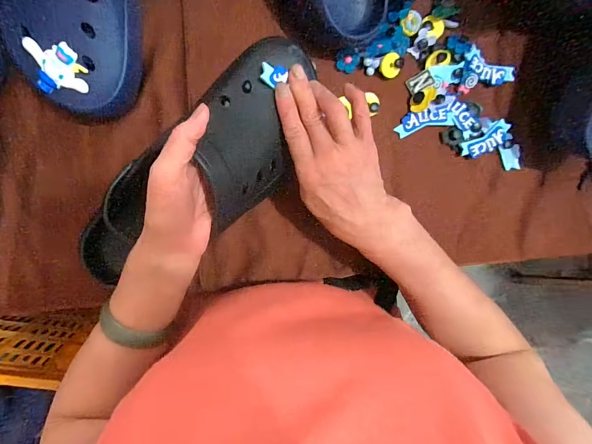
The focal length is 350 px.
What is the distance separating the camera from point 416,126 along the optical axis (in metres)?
0.386

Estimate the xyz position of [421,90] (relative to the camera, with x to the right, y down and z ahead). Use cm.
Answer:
(13.0, -13.9, 38.0)

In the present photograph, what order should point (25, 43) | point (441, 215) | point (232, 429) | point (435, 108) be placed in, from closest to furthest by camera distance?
point (232, 429)
point (25, 43)
point (435, 108)
point (441, 215)

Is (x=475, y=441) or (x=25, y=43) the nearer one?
(x=475, y=441)

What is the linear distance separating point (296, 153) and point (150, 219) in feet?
0.439

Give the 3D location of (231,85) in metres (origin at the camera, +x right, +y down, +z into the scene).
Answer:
(-0.057, -0.120, 0.297)

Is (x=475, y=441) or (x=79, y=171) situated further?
(x=79, y=171)

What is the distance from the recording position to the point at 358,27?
0.357m

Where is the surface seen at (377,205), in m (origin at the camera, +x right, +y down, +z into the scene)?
(0.067, -0.014, 0.300)

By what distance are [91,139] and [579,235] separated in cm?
55.2

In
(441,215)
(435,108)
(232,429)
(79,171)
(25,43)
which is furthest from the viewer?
(441,215)

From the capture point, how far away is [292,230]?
37.3cm

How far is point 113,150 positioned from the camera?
13.32 inches

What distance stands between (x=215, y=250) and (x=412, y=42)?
0.996 ft

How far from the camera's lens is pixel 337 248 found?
15.19 inches

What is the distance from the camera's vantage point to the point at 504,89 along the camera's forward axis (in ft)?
1.313

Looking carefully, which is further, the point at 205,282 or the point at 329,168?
the point at 205,282

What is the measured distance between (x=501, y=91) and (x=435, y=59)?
85 millimetres

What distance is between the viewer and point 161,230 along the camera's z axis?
25.1cm

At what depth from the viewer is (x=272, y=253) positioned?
37.1 centimetres

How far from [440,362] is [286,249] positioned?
6.96 inches

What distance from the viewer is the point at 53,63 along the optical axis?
0.265 meters

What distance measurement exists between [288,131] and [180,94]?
0.424 feet
